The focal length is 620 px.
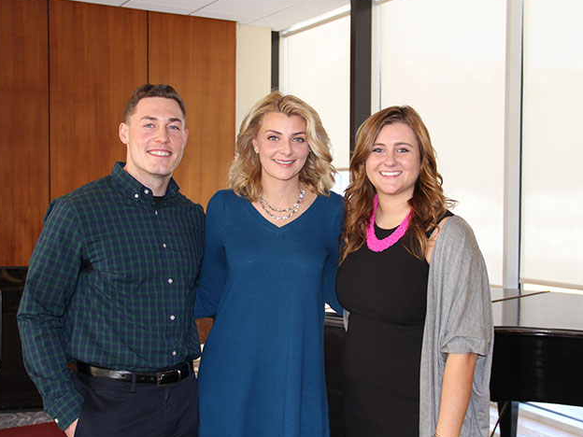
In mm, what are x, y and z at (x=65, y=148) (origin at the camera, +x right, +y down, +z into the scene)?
(-2173, -680, 5970)

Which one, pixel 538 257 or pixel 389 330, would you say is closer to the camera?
pixel 389 330

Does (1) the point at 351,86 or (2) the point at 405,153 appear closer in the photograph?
(2) the point at 405,153

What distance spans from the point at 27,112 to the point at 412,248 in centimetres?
503

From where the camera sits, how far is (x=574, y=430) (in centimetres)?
407

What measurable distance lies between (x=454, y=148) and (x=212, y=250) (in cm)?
340

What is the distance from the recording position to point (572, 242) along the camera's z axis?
4.27 m

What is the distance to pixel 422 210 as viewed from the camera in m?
1.80

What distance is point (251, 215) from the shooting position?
6.74ft

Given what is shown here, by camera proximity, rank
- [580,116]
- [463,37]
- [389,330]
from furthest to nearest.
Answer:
1. [463,37]
2. [580,116]
3. [389,330]

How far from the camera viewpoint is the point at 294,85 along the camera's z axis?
7.24 metres

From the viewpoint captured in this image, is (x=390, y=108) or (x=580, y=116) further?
(x=580, y=116)

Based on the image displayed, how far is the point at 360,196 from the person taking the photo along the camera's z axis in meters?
2.05

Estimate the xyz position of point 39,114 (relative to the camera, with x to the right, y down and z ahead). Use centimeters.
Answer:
(-237, -98, 585)

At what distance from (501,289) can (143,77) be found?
4.25 metres

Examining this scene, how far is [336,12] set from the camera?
21.1ft

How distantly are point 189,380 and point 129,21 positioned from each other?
16.8 ft

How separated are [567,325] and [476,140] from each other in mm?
2597

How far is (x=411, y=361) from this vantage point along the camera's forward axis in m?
1.76

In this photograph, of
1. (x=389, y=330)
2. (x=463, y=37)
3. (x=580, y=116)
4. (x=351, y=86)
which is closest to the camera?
(x=389, y=330)

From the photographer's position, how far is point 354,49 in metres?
5.83

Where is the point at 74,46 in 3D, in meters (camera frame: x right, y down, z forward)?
(-2.09, -1.66, 5.96)

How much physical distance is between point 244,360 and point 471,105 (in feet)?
11.8
